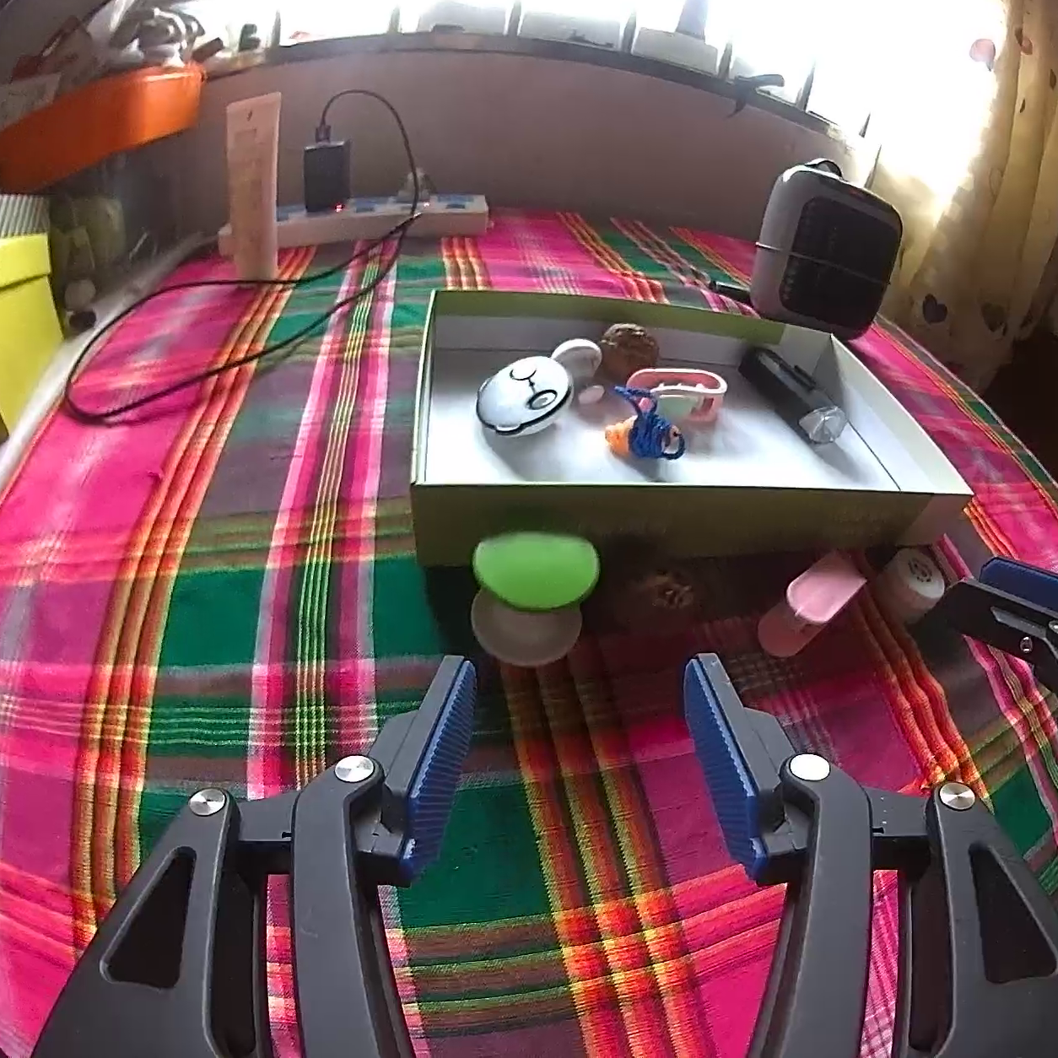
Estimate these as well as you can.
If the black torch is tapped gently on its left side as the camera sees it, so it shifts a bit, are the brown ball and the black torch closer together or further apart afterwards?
Further apart

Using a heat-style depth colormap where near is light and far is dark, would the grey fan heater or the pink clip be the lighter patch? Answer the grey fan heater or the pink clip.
The pink clip

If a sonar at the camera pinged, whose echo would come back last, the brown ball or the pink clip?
The brown ball

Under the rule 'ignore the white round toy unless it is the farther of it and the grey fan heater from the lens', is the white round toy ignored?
Yes

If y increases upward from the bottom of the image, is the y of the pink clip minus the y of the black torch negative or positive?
Negative

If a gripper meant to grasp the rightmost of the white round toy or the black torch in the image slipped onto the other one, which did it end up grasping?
The white round toy

